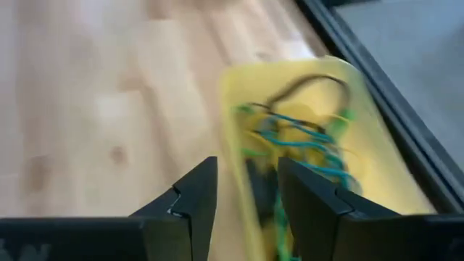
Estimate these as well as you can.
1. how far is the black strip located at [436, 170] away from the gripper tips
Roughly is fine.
The fingertips are 24 centimeters from the black strip located at [436, 170].
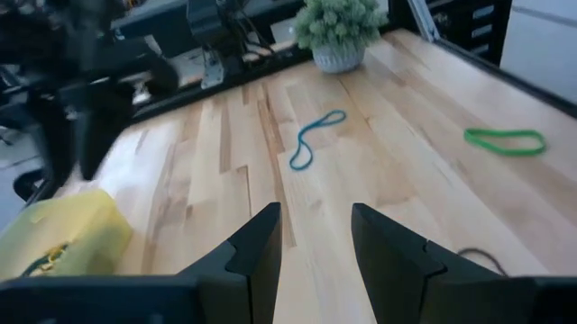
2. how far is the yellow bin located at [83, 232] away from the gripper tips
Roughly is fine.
The fingertips are 31 centimeters from the yellow bin located at [83, 232].
